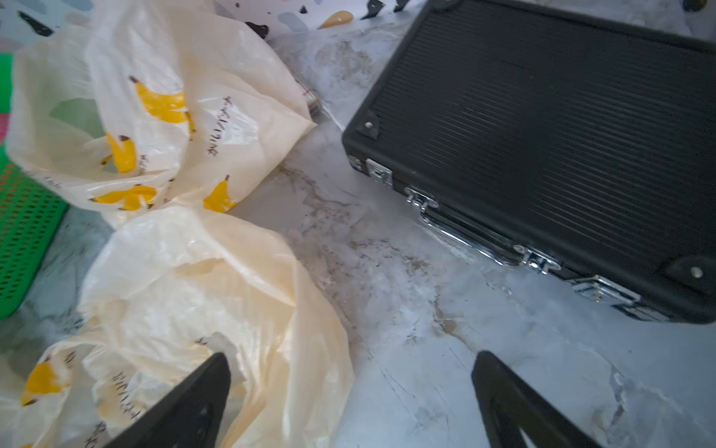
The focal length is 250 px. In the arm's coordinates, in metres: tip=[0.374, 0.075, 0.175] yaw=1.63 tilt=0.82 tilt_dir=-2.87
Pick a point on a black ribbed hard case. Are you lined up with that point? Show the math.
Black ribbed hard case: pixel (543, 127)
Where the gripper would land, going straight down: (390, 336)
Offset right in the image ≈ 0.137 m
Offset up in the image ≈ 0.155 m
Image right, in the arm's axes = (cos(yaw), sin(yaw)) = (cos(1.63), sin(1.63)) = (-0.059, 0.998)
Image up, in the arm's axes = (-sin(yaw), cos(yaw)) = (-0.998, -0.059)
Move = offset right × image right + offset up × image up = 0.137 × (-0.059, 0.998) + 0.155 × (-0.998, -0.059) = (-0.163, 0.128) m
Goal = tip + move = (0.374, 0.075) + (-0.163, 0.128) = (0.211, 0.203) m
Distance to move = √((-0.163)² + 0.128²) = 0.207 m
Lined up (within 0.02 m)? 0.207 ≥ 0.02, so no
